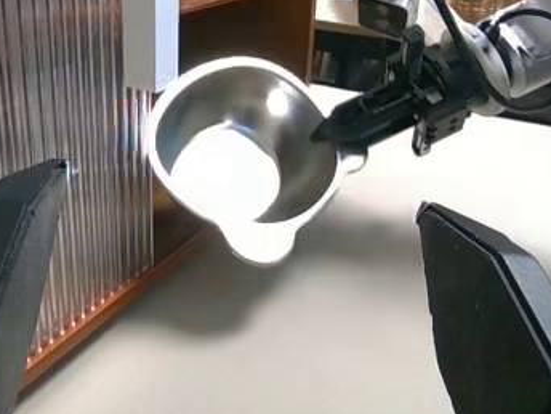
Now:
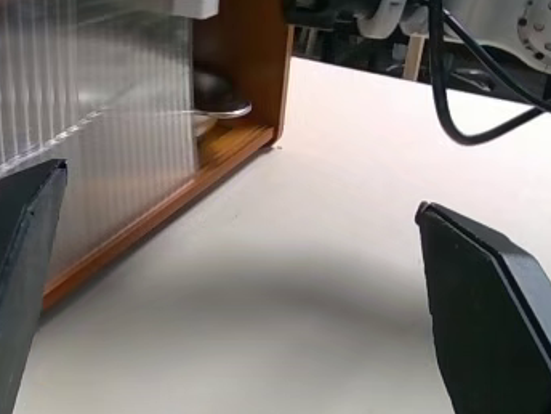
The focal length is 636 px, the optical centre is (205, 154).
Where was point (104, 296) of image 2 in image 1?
[139, 325]
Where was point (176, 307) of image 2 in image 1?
[209, 335]
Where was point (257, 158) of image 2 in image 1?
hidden
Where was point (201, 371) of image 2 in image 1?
[235, 398]
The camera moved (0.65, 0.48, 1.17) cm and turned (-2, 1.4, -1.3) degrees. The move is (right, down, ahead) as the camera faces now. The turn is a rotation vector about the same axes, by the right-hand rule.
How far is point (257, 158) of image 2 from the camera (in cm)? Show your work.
Same point in image 1: hidden, so can't triangulate
Depth by eye ≈ 50.2 cm
